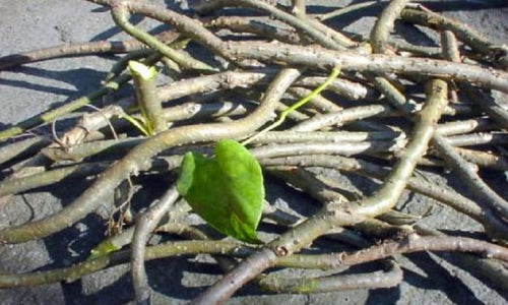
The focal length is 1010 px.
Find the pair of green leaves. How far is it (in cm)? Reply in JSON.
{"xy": [225, 189], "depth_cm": 71.2}
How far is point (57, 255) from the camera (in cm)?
77.2
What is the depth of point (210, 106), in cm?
84.4
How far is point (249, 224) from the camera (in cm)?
70.7
